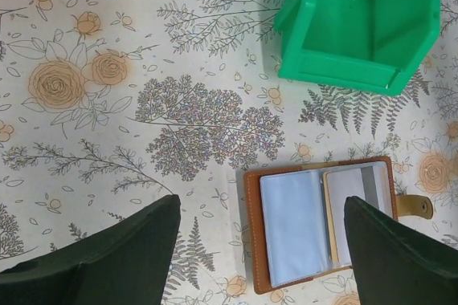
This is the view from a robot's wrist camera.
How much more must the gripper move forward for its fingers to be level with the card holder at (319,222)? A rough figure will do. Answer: 8 centimetres along the approach axis.
